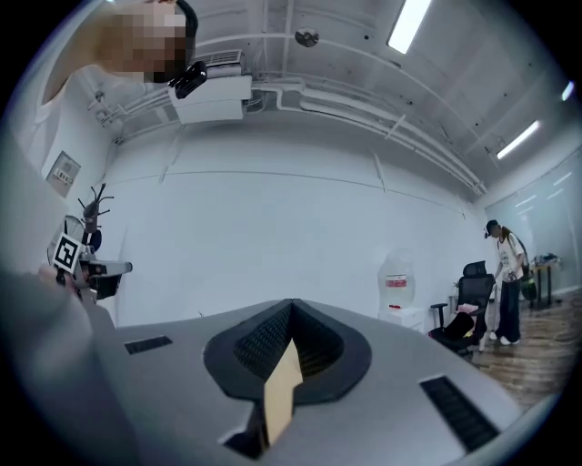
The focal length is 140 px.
Depth comparison of the point at (340, 269) and the point at (236, 146): the farther is the point at (236, 146).
In this image, the depth of the point at (377, 206) is roughly 139.2 cm.
The camera sees the point at (306, 287) at a depth of 106.2 cm.
The point at (236, 146) and the point at (377, 206) are 177.8 cm apart.
Measured in 3D, the distance from the point at (306, 287) to the point at (350, 305) is 42.7 cm.
As far as I can tell, the point at (350, 305) is 105.2 cm from the camera.
